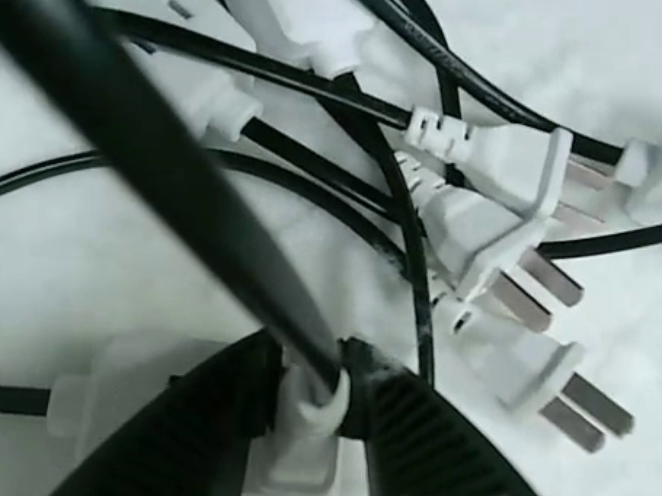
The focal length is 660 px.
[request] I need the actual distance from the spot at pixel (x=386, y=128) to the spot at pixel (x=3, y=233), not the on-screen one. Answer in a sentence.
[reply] The straight-line distance between the spot at pixel (x=386, y=128) and the spot at pixel (x=3, y=233) is 9.1 centimetres.
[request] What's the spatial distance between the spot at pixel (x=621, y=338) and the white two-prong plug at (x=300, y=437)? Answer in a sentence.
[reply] The straight-line distance between the spot at pixel (x=621, y=338) and the white two-prong plug at (x=300, y=437) is 8.6 centimetres.
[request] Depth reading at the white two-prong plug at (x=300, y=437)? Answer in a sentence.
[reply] Seen from the camera, the white two-prong plug at (x=300, y=437) lies at a depth of 12.2 centimetres.
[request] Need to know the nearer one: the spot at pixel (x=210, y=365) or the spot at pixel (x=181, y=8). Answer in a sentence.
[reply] The nearer to the camera, of the spot at pixel (x=210, y=365) and the spot at pixel (x=181, y=8), is the spot at pixel (x=210, y=365).
